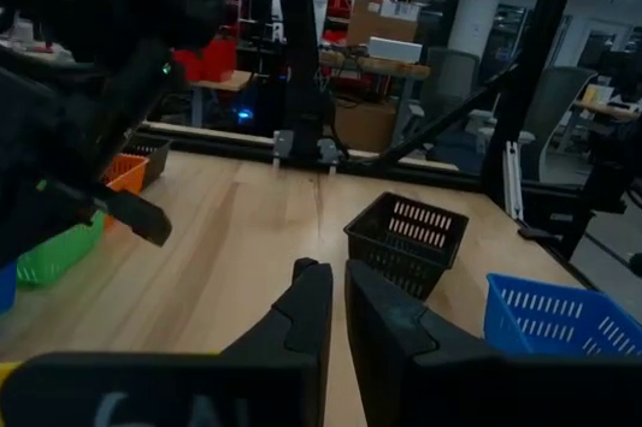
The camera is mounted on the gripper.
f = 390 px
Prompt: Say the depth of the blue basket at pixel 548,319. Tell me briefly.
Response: 37.0cm, roughly.

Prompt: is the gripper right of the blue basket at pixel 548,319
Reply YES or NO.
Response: NO.

